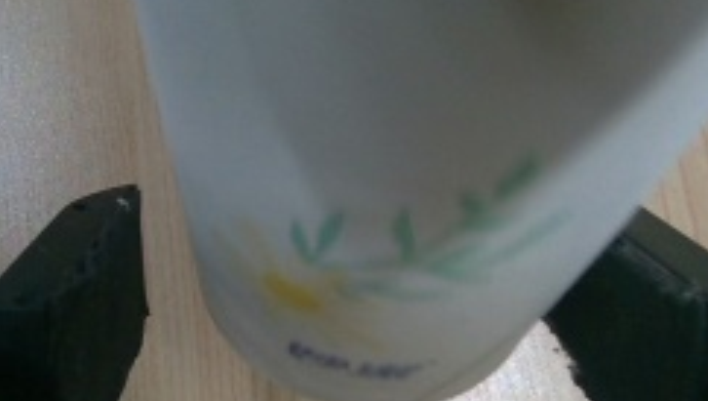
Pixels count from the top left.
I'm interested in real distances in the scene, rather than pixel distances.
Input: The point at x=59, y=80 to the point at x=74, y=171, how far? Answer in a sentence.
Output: The point at x=59, y=80 and the point at x=74, y=171 are 2.2 cm apart.
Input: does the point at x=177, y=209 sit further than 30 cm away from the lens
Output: no
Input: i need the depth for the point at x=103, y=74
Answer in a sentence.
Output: The camera sees the point at x=103, y=74 at a depth of 14.6 cm.
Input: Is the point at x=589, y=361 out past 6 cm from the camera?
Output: yes
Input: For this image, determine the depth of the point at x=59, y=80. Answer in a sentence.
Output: The point at x=59, y=80 sits 14.4 cm from the camera.
